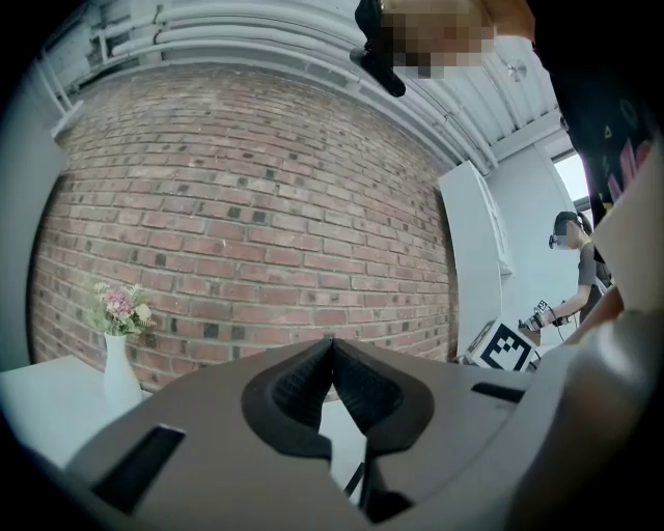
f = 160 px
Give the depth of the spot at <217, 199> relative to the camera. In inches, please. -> 16.9 inches
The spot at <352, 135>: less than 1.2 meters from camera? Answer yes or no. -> Yes
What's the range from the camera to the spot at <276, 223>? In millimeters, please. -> 499 millimeters
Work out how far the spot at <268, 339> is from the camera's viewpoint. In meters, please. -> 0.422 meters
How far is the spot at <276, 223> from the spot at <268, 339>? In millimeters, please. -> 370 millimeters
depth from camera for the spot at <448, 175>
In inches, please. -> 35.4 inches
